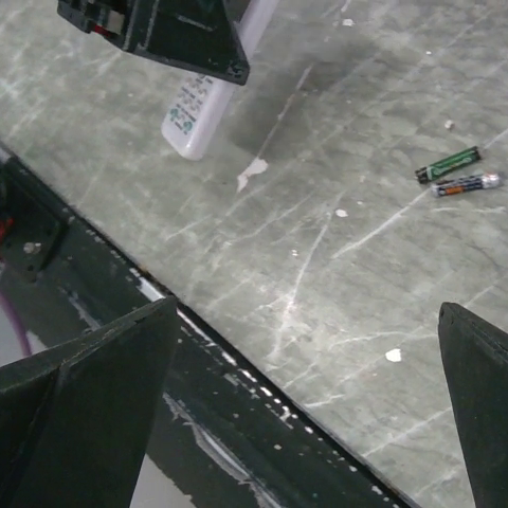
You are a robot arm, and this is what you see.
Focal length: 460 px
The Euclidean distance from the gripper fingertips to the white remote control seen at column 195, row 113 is 201 mm.
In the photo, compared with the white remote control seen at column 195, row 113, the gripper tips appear lower.
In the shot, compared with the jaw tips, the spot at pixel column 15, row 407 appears lower.
